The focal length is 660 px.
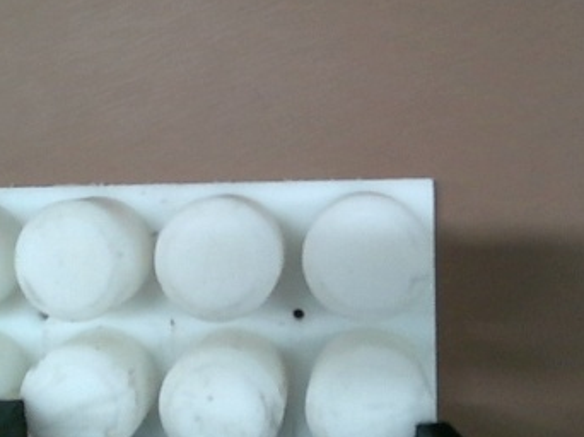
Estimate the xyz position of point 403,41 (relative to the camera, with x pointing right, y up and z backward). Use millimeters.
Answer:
(27, 42, -156)

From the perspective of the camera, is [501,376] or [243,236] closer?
[243,236]

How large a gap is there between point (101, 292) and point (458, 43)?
9.9 cm

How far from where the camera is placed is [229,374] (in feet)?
0.45

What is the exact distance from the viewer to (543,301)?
0.16m

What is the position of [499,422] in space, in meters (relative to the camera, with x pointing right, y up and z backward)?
(0.049, -0.048, -0.159)

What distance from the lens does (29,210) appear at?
0.15m

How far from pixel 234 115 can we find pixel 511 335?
3.32 inches

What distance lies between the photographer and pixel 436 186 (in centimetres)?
15.7

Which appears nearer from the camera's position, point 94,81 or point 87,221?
point 87,221

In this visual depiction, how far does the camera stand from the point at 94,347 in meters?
0.14

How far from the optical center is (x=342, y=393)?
134mm

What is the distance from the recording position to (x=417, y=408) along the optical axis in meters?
0.13

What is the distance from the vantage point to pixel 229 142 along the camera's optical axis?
161 mm

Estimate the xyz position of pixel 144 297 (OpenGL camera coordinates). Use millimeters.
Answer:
(-33, -18, -149)

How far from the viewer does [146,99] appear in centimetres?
16.3

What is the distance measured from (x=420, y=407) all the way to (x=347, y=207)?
42 mm

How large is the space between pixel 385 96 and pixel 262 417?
0.08 m

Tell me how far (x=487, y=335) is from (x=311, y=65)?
77 mm

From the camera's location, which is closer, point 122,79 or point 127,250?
point 127,250
